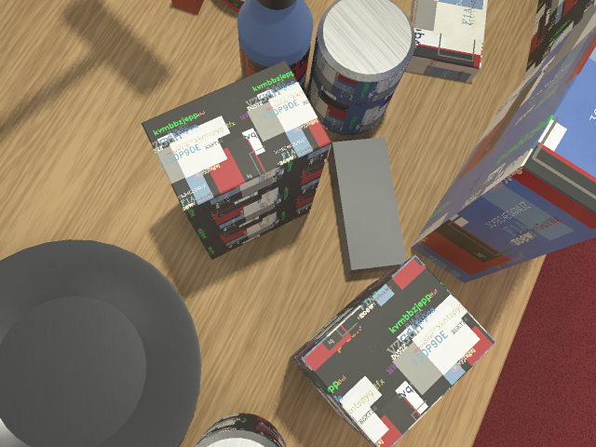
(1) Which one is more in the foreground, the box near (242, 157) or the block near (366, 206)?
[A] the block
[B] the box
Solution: B
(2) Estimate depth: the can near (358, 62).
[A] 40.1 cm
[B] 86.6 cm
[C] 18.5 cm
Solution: A
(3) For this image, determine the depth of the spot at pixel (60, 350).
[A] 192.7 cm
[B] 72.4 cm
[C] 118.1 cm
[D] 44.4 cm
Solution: D
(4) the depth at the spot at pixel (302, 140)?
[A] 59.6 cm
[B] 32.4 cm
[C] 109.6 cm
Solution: B
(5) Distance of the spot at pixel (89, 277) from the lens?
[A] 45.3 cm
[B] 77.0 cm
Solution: A
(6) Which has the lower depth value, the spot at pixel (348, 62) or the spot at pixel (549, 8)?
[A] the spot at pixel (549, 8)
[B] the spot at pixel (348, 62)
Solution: B
